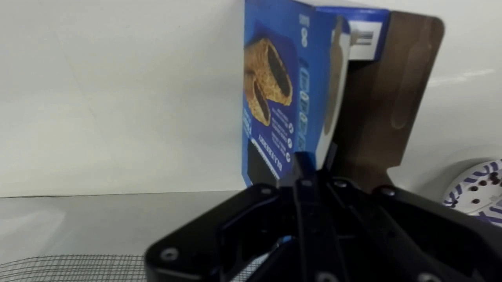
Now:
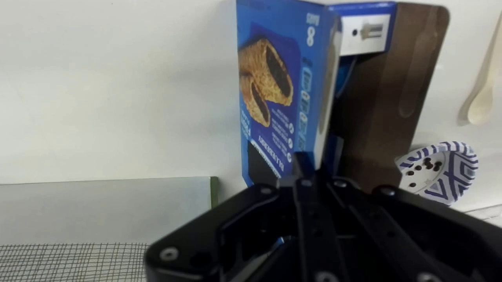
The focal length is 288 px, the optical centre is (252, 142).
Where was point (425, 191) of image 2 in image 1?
[490, 208]
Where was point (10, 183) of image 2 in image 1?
[78, 194]
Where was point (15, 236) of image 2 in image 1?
[87, 246]
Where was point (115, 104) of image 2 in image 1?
[175, 120]
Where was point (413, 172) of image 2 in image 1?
[477, 187]
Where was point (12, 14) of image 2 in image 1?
[90, 40]
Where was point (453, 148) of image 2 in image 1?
out of view
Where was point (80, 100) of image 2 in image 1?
[145, 117]
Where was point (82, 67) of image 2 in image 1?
[148, 86]
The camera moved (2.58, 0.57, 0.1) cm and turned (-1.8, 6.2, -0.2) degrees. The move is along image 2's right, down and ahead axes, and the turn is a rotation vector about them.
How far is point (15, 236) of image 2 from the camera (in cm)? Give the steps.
Match in image 1: (87, 246)
Lens distortion: small
Without the rotation = (87, 246) rotated by (1.8, -6.2, 0.2) degrees = (45, 242)
Shift in x = 45 - 15 = 30 px
Pixels from centre = 45 - 252 = -207 px
Depth = (focal length * move right - pixels from centre * move ahead) / shift = (288 * 2.58 - (-207) * 0.1) / 30 = (743.04 - (-20.7)) / 30 = 763.74 / 30 = 25.5 cm
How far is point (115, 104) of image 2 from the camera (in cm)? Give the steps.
Match in image 1: (175, 120)
Lens distortion: small
Without the rotation = (175, 120) rotated by (1.8, -6.2, 0.2) degrees = (140, 110)
Shift in x = 140 - 115 = 25 px
Pixels from centre = 140 - 252 = -112 px
Depth = (focal length * move right - pixels from centre * move ahead) / shift = (288 * 2.58 - (-112) * 0.1) / 25 = (743.04 - (-11.2)) / 25 = 754.24 / 25 = 30.2 cm
